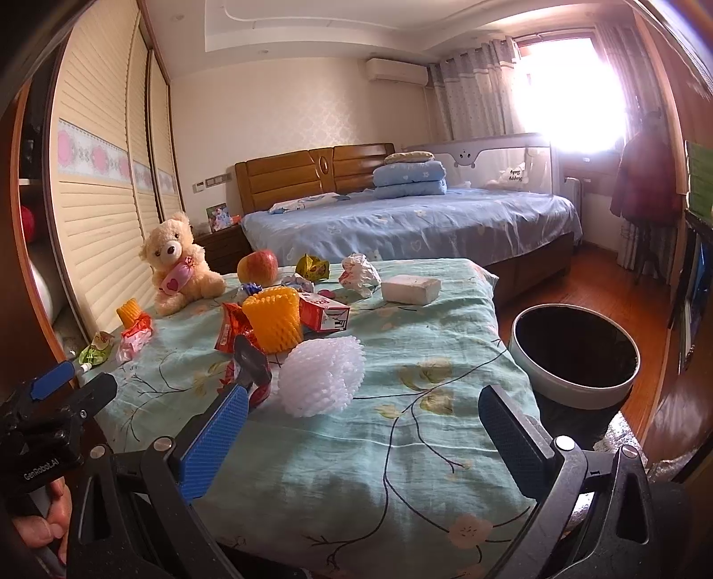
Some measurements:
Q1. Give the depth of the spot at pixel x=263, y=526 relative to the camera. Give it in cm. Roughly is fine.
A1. It's about 13cm away.

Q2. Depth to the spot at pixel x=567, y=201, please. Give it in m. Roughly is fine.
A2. 1.28m or so.

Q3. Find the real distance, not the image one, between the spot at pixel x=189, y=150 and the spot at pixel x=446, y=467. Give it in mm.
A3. Around 2926mm.

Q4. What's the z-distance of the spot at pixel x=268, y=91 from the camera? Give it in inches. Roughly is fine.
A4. About 80in.

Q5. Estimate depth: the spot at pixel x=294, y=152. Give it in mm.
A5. It's 2358mm away.

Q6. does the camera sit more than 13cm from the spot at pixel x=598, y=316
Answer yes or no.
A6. yes

